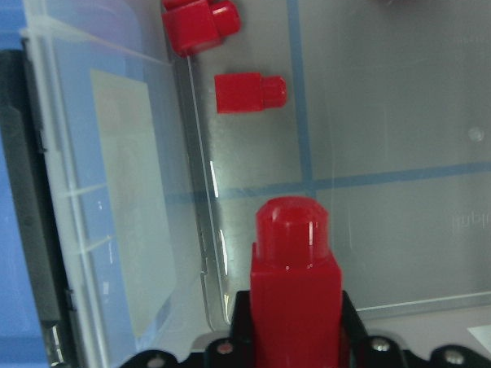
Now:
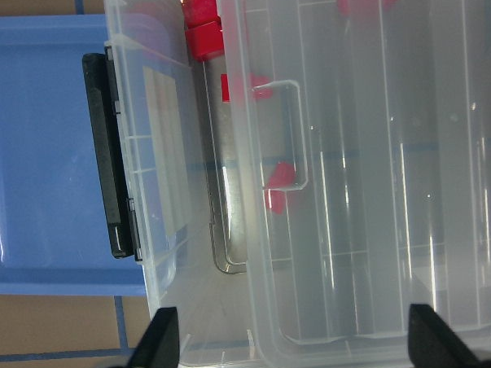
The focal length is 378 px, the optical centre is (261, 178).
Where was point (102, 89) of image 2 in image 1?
[22, 108]
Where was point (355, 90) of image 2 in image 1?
[395, 95]
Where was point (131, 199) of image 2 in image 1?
[72, 291]
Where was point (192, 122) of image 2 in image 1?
[174, 142]
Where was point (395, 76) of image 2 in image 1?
[448, 77]
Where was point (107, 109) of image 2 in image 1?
[32, 142]
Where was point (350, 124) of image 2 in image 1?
[387, 140]
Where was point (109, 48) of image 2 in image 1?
[27, 41]
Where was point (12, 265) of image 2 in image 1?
out of view
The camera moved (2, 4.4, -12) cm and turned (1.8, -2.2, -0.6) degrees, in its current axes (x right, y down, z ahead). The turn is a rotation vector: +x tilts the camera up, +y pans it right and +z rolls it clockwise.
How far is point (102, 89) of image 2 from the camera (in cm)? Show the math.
Match in image 1: (22, 108)
Lens distortion: small
With the camera's turn undone = (22, 108) rotated by (-1.8, 2.2, 0.6) degrees = (44, 119)
Parallax in x = 44 - 102 = -58 px
Pixels from centre = 44 - 261 = -217 px
Depth = (focal length * move right - pixels from centre * move ahead) / parallax = (378 * 2 - (-217) * (-12)) / (-58) = (756 - 2604) / (-58) = -1848 / (-58) = 31.9 cm
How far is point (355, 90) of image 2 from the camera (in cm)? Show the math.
Match in image 1: (395, 95)
Lens distortion: small
With the camera's turn undone = (395, 95) rotated by (-1.8, 2.2, 0.6) degrees = (411, 108)
Parallax in x = 411 - 355 = 56 px
Pixels from centre = 411 - 261 = 150 px
Depth = (focal length * move right - pixels from centre * move ahead) / parallax = (378 * 2 - 150 * (-12)) / 56 = (756 - (-1800)) / 56 = 2556 / 56 = 45.6 cm
